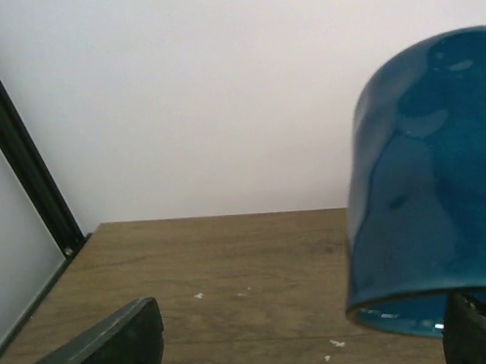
Give a pixel on the mug, and its distance along the optical axis in centimetres. Don't guess: give "none" if it isn't shown.
=> 477,172, 9.0 centimeters
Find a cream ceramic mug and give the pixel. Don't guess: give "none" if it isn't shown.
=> none
